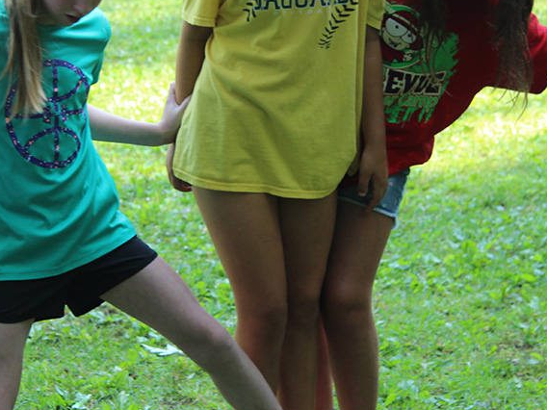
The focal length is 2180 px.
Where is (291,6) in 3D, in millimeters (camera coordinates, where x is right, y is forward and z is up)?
(43, 5198, 475)

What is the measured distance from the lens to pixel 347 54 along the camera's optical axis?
17.5 feet

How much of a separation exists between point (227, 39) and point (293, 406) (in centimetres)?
112

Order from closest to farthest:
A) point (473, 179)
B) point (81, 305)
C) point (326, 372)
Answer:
point (81, 305) → point (326, 372) → point (473, 179)

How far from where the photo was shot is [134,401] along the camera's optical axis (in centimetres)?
729

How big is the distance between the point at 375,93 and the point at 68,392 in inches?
90.4

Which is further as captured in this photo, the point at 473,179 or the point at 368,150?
the point at 473,179

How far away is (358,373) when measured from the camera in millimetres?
5895

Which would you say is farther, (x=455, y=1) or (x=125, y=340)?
(x=125, y=340)

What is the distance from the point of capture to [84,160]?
5.14 metres

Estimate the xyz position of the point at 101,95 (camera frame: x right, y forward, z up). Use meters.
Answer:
(-1.13, 14.32, 0.72)

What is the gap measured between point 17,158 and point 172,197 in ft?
20.7

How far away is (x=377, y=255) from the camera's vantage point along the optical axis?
5.76 metres

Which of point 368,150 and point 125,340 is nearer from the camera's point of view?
point 368,150

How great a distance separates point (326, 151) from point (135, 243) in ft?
1.84

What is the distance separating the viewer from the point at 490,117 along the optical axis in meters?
13.7

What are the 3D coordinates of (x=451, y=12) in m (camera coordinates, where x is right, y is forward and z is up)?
(0.45, 5.54, 0.49)

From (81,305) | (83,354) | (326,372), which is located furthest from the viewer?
(83,354)

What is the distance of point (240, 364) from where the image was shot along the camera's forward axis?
5275mm

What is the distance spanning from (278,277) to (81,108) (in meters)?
0.76

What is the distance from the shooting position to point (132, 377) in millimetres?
7684

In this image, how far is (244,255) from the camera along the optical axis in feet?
18.1

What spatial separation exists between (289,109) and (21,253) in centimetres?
80
